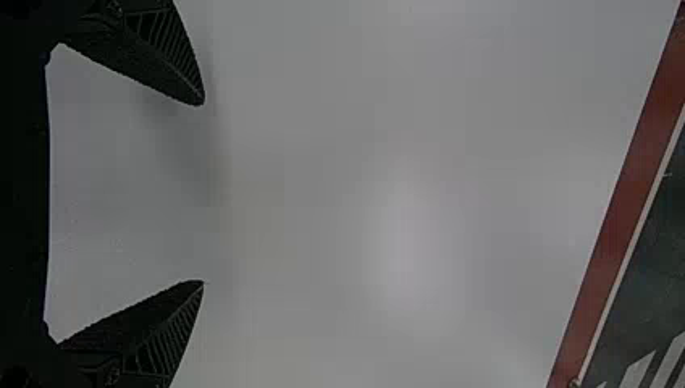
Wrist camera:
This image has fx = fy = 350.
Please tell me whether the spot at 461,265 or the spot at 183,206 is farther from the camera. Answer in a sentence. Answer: Between the spot at 461,265 and the spot at 183,206, the one lying at greater depth is the spot at 461,265.
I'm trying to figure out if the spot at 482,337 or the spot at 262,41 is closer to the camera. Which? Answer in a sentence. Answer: When the spot at 482,337 and the spot at 262,41 are compared by distance to the camera, the closer is the spot at 262,41.
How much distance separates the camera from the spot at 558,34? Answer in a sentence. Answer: The camera's distance to the spot at 558,34 comes out to 295 mm.
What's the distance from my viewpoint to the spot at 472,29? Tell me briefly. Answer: The spot at 472,29 is at a depth of 254 mm.
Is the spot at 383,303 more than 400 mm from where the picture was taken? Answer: No
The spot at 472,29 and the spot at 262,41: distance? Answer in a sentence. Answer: The spot at 262,41 lies at a distance from the spot at 472,29 of about 156 mm.
